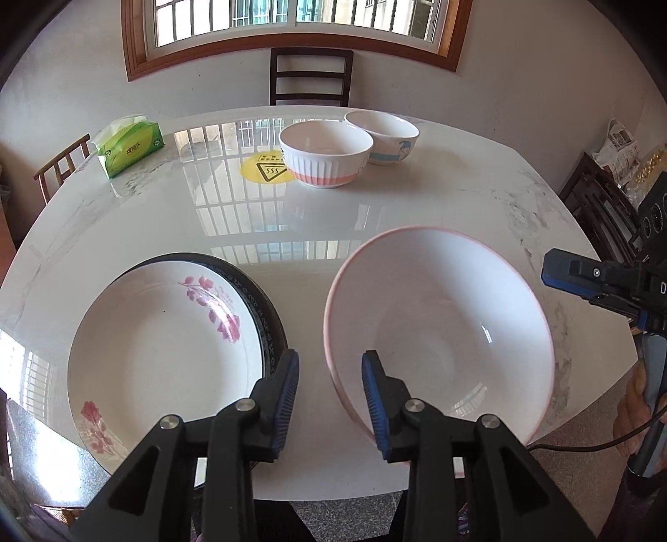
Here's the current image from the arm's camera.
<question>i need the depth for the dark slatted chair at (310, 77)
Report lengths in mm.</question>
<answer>810mm</answer>
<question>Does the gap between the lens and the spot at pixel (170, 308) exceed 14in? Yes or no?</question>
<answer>no</answer>
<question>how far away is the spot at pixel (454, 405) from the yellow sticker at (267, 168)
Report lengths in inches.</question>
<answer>14.0in</answer>
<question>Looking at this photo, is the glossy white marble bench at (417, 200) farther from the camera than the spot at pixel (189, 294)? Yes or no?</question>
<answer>yes</answer>
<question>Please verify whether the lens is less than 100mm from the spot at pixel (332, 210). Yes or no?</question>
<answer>no</answer>
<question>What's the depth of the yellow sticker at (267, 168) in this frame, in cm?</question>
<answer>32.6cm</answer>
